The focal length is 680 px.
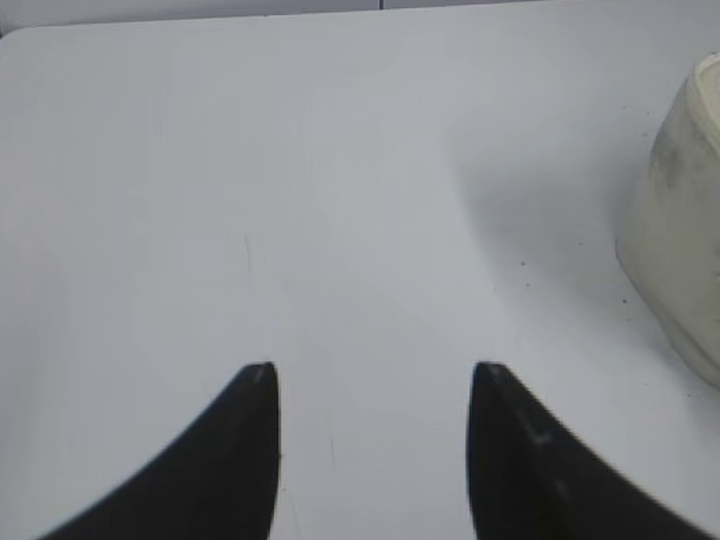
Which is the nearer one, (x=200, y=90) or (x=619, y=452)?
(x=619, y=452)

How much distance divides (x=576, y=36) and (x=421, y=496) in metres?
0.470

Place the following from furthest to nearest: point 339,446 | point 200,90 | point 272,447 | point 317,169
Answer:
point 200,90
point 317,169
point 339,446
point 272,447

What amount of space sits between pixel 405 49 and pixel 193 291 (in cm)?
32.0

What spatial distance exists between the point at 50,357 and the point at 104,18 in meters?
0.386

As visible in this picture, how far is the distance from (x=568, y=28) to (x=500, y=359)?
0.388 meters

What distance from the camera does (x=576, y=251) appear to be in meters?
0.468

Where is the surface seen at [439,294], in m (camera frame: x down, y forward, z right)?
(0.016, 0.442, 0.052)

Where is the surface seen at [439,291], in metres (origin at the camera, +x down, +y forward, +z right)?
(0.014, 0.444, 0.052)

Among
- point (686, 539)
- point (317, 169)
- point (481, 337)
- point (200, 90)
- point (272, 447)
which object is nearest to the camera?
point (686, 539)

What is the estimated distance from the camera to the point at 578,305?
0.440 meters

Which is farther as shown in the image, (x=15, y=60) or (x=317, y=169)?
(x=15, y=60)

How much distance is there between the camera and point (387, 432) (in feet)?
1.249

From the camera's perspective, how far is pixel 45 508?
35.3cm

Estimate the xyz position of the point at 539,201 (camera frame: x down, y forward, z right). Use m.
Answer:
(-0.050, 0.498, 0.132)

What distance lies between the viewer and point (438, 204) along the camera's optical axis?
494mm

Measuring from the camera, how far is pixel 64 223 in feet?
1.562

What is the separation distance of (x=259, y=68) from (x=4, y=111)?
0.694 ft

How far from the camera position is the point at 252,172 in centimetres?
51.1

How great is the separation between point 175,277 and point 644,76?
439 mm

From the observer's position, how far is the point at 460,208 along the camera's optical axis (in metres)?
0.491

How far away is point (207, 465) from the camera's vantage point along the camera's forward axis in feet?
0.278

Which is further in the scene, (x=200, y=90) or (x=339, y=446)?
(x=200, y=90)
